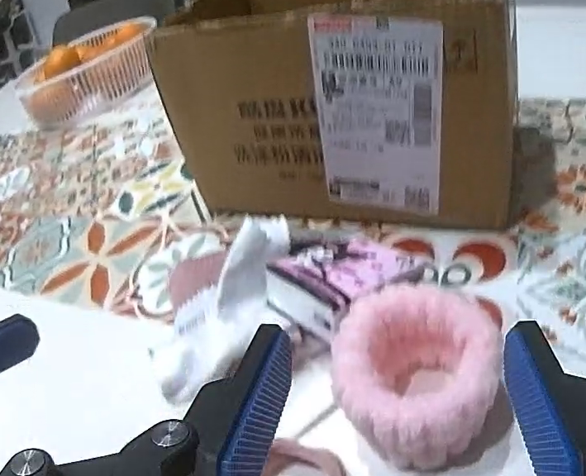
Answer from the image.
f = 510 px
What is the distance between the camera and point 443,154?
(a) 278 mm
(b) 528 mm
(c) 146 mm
(a) 278 mm
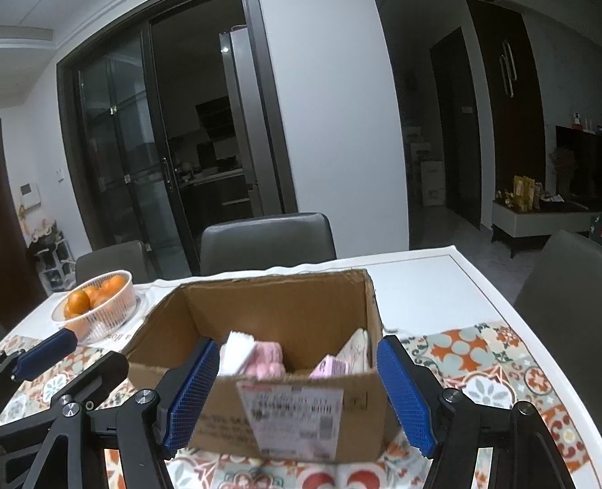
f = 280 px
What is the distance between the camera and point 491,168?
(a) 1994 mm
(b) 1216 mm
(a) 1994 mm
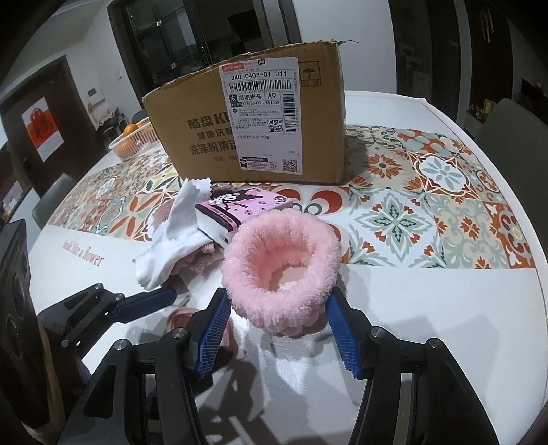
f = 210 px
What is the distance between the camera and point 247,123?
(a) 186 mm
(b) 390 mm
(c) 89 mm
(a) 186 mm
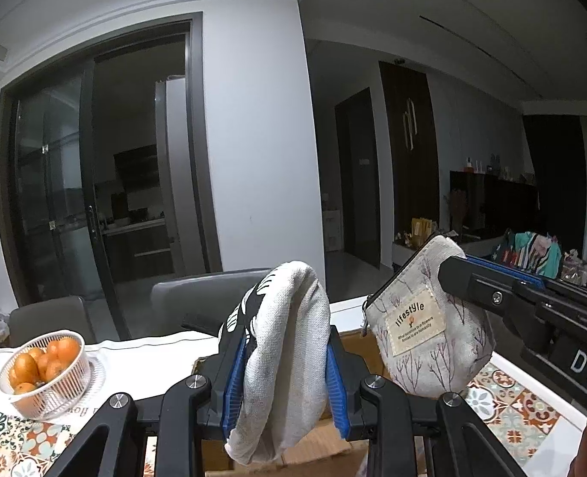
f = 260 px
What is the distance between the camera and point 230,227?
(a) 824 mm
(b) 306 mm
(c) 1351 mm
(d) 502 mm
(c) 1351 mm
